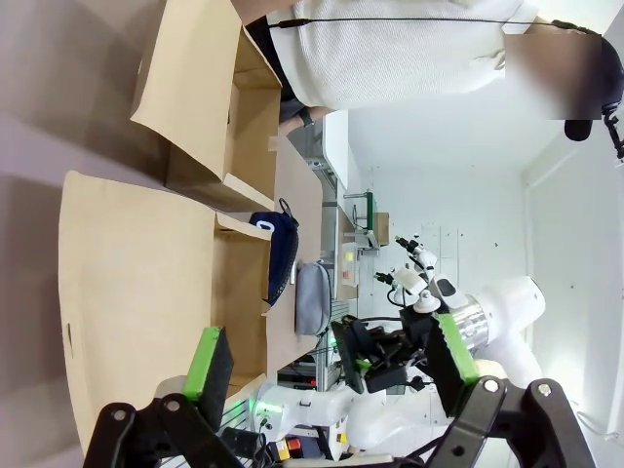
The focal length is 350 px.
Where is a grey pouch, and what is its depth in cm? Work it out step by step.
Position in the image: (313, 304)
Edges: (313, 263), (313, 334)
Apparent size = 334 - 263 = 71 px
True size ≈ 20.8 cm
Depth = focal length * true size / apparent size = 350 * 20.8 / 71 = 102.5 cm
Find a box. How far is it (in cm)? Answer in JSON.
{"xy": [209, 90], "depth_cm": 35.6}
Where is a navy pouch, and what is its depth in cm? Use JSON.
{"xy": [283, 223], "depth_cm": 73.8}
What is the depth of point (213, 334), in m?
0.122
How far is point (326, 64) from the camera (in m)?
0.747
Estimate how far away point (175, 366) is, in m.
0.310
